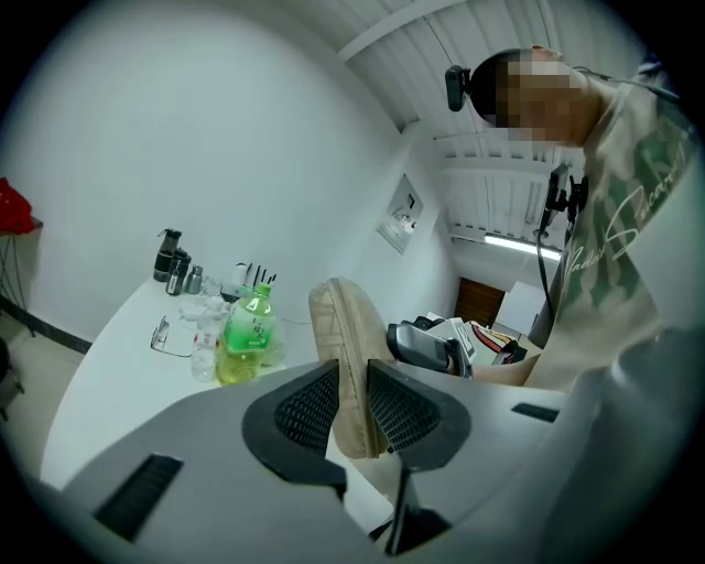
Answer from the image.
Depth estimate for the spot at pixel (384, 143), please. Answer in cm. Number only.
126
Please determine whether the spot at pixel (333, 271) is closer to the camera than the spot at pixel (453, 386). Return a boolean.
false
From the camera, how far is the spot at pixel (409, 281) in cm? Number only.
184
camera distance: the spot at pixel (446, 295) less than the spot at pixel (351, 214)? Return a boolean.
false
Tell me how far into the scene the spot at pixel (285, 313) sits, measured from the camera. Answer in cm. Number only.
118
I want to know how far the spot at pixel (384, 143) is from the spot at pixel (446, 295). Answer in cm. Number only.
368
